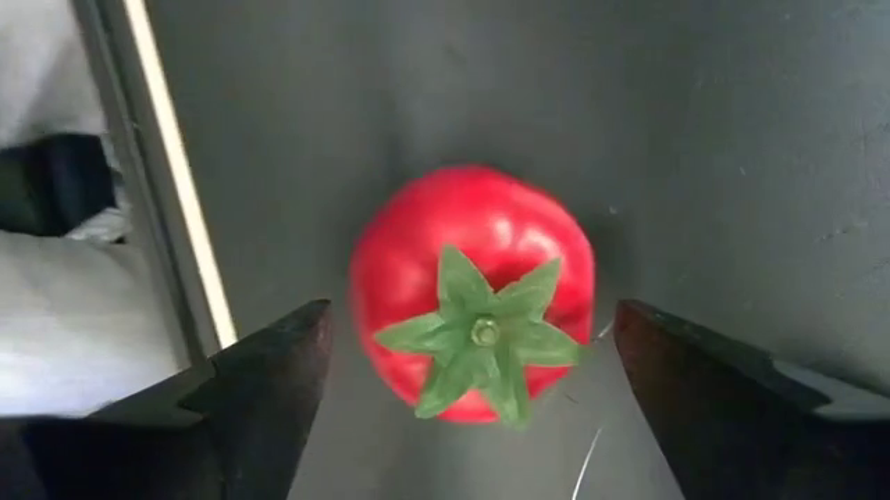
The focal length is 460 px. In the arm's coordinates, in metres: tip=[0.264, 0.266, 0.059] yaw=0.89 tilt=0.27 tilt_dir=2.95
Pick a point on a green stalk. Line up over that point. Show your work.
Green stalk: at (473, 284)
Going straight down, the gripper lands at: (487, 327)
Error right in the picture ≈ -0.003 m
Error up in the picture ≈ 0.012 m
Picture right, in the arm's axes = (cos(yaw), sin(yaw)) = (cos(0.89), sin(0.89)) = (0.629, 0.777)
Picture up, in the arm's axes = (-sin(yaw), cos(yaw)) = (-0.777, 0.629)
Move = error right × picture right + error up × picture up = -0.003 × (0.629, 0.777) + 0.012 × (-0.777, 0.629) = (-0.011, 0.005) m
New position = tip + move = (0.264, 0.266) + (-0.011, 0.005) = (0.253, 0.271) m
Distance to move = √((-0.011)² + 0.005²) = 0.012 m
Lined up before the move (within 0.02 m)? 0.012 < 0.02, so yes
